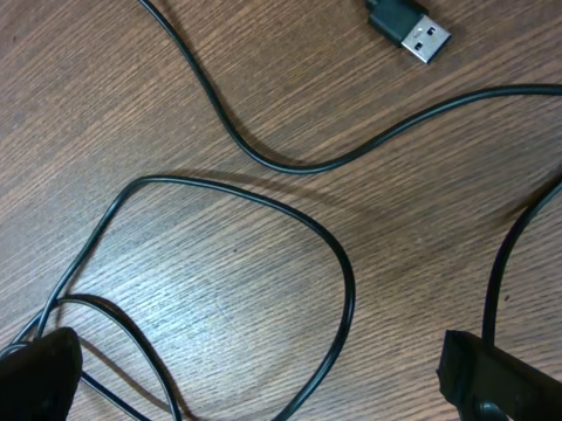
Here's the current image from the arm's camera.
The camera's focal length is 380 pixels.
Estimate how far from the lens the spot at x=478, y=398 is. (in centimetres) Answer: Around 8.4 cm.
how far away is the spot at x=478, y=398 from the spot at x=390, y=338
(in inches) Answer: Close to 2.7 in.
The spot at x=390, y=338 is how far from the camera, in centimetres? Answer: Its depth is about 15.1 cm.
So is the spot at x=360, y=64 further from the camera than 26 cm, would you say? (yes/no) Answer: No.
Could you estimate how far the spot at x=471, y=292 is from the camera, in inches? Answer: 5.6 in, roughly.
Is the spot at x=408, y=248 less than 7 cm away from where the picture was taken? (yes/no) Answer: No.
